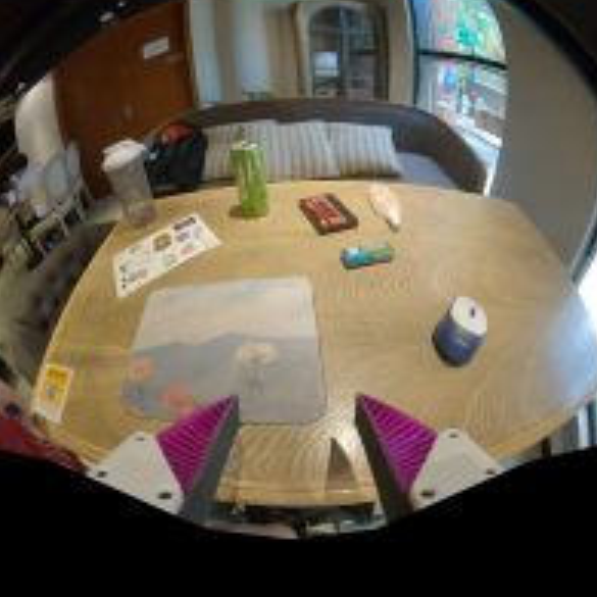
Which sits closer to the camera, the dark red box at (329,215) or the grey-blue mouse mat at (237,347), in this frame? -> The nearer one is the grey-blue mouse mat.
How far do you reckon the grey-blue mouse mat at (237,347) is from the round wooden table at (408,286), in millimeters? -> It comes to 263 millimeters.
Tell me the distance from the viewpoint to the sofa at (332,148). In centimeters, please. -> The camera is 114 centimeters from the sofa at (332,148).
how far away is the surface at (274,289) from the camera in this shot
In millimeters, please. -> Roughly 391 millimeters.
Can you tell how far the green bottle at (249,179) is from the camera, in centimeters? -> About 46 centimeters from the camera.
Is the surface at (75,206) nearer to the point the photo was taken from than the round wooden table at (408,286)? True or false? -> False
